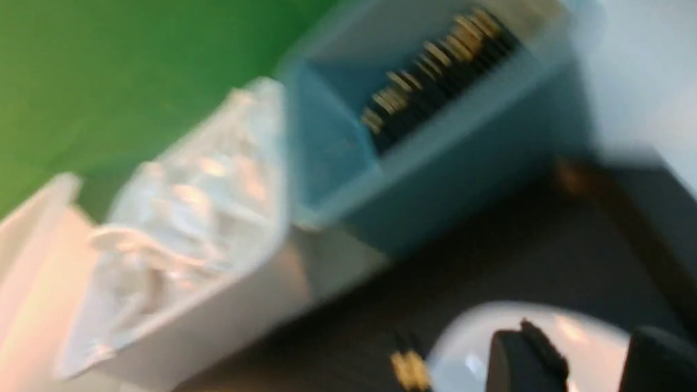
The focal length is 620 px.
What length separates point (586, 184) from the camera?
0.397 metres

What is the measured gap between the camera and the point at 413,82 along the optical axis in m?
0.595

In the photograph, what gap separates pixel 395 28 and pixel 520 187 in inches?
8.97

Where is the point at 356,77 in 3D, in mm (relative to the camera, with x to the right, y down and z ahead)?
(8, -115, 605)

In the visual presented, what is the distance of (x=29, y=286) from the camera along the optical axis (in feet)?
1.599

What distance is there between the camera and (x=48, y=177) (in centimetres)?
64.3

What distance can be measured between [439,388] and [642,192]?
0.157m

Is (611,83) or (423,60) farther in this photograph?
(423,60)

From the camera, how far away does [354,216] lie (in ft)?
1.335

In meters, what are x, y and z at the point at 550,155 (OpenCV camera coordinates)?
(0.134, -0.027, 0.415)

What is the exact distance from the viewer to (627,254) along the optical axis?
0.353 metres

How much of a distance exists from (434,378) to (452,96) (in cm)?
27.3

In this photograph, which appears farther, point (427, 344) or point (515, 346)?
point (427, 344)

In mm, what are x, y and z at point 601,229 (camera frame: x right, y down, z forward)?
(152, 20, 374)

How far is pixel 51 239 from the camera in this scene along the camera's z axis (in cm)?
54.3

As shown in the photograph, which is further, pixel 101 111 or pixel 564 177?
pixel 101 111

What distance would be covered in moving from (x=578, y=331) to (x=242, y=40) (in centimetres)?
41.4

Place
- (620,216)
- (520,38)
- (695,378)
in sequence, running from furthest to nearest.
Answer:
1. (520,38)
2. (620,216)
3. (695,378)

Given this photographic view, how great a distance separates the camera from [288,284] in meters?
0.446

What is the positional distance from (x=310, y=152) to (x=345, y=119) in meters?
0.127

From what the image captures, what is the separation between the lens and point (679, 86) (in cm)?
41.4

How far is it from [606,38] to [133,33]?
40.8cm

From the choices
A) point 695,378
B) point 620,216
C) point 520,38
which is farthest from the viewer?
point 520,38
